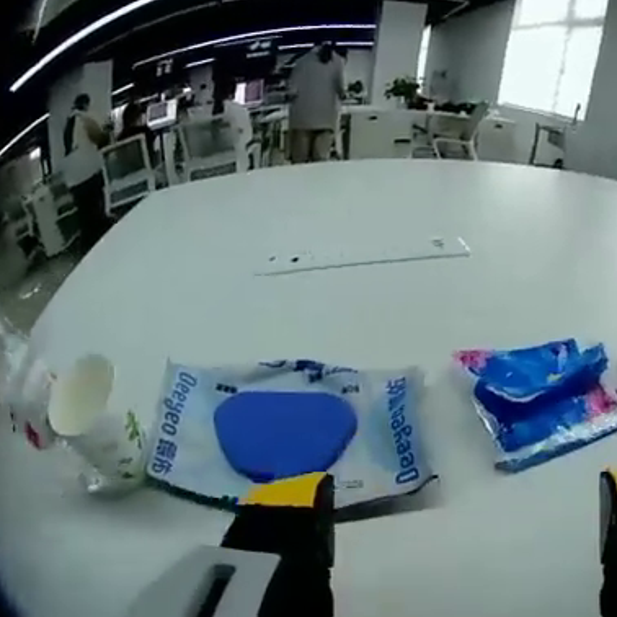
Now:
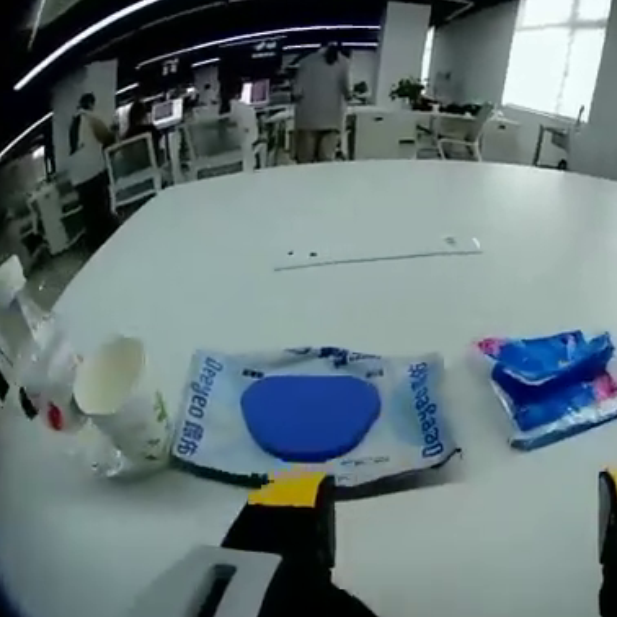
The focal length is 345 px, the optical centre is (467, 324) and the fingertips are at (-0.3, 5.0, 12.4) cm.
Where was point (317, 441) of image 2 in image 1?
[290, 462]
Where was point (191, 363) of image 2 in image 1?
[165, 377]
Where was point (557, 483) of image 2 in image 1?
[547, 502]
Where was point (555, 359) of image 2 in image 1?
[545, 373]
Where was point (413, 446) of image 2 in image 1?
[387, 471]
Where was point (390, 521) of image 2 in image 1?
[368, 546]
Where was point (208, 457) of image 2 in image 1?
[182, 477]
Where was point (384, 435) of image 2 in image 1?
[359, 456]
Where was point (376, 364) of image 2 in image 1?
[352, 379]
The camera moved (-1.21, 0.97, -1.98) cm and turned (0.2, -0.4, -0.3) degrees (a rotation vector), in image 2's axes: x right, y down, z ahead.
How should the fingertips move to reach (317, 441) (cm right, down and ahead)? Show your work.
Match in image 1: (290, 462)
Lens distortion: too large to triangulate
Depth by eye ≈ 20.6 cm
Right of the camera ≈ -10.0 cm
Down from the camera ≈ 7.8 cm
Offset = (right, down, depth) − fingertips = (-10.0, 7.8, 20.6) − (-0.3, 5.0, 12.4) = (-9.7, 2.8, 8.2) cm
Would closing now pinch that exact spot? no
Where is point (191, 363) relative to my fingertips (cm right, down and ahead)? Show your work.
Match in image 1: (165, 377)
Lens distortion: too large to triangulate
Depth by eye ≈ 20.9 cm
Right of the camera ≈ -22.0 cm
Down from the camera ≈ 3.1 cm
Offset = (right, down, depth) − fingertips = (-22.0, 3.1, 20.9) − (-0.3, 5.0, 12.4) = (-21.7, -1.9, 8.5) cm
Would closing now pinch that exact spot? no
